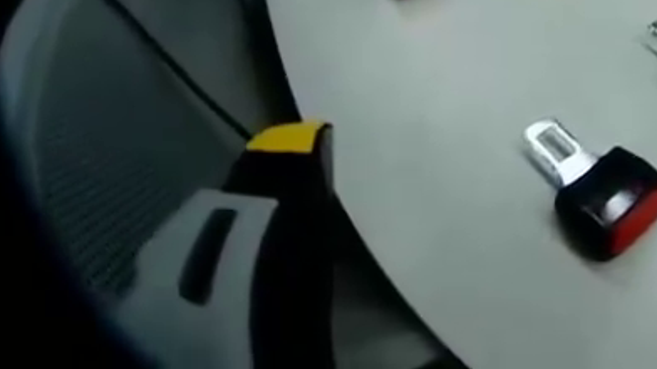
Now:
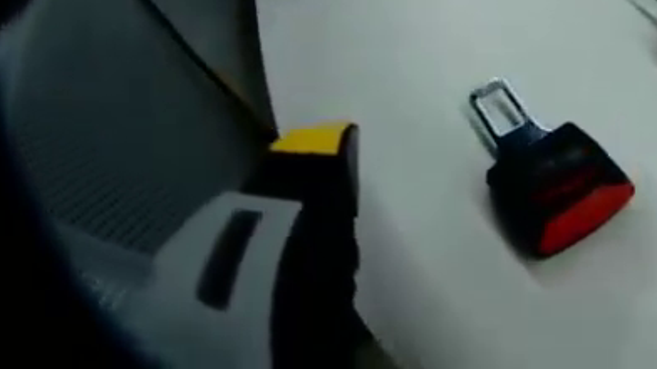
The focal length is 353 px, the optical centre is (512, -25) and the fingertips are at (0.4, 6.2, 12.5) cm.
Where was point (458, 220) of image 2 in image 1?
[526, 238]
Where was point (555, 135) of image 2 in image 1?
[607, 157]
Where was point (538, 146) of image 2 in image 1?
[594, 168]
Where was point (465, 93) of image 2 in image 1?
[516, 131]
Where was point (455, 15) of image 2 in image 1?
[492, 63]
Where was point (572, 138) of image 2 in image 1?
[622, 158]
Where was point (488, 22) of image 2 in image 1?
[524, 68]
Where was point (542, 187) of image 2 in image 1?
[601, 201]
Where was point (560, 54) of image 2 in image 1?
[591, 93]
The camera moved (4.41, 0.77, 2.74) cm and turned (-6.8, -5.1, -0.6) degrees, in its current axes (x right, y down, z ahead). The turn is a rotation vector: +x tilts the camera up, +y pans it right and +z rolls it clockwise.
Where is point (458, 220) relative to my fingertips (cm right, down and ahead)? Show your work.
Match in image 1: (526, 238)
Lens distortion: too large to triangulate
Estimated depth ≈ 13.1 cm
Right of the camera ≈ -2.5 cm
Down from the camera ≈ 11.1 cm
Offset = (right, down, depth) − fingertips = (-2.5, 11.1, 13.1) − (0.4, 6.2, 12.5) = (-2.9, 4.9, 0.6) cm
Between the fingers? no
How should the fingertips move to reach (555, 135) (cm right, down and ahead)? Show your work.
Match in image 1: (607, 157)
Lens distortion: too large to triangulate
Estimated depth ≈ 13.6 cm
Right of the camera ≈ 1.8 cm
Down from the camera ≈ 6.6 cm
Offset = (right, down, depth) − fingertips = (1.8, 6.6, 13.6) − (0.4, 6.2, 12.5) = (1.4, 0.4, 1.1) cm
Between the fingers? maybe
